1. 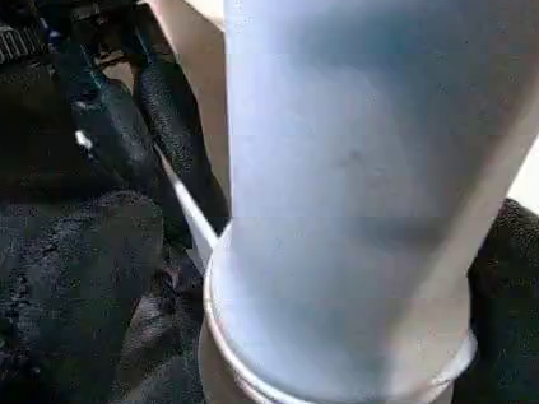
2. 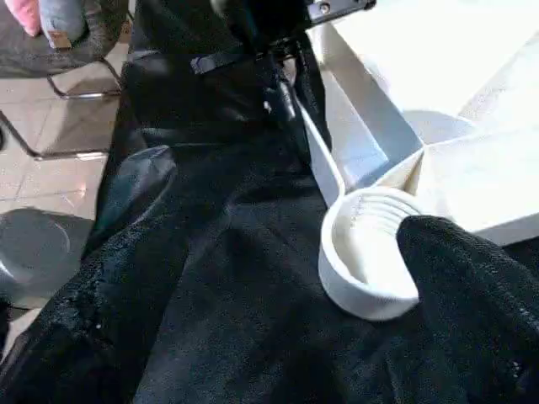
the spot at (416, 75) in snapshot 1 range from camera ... 0.049m
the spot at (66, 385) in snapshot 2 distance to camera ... 0.053m
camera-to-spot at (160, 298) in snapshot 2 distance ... 0.081m
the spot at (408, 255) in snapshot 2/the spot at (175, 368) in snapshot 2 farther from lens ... the spot at (175, 368) in snapshot 2
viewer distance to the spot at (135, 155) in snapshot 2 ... 0.234m
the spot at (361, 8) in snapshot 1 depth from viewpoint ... 0.046m
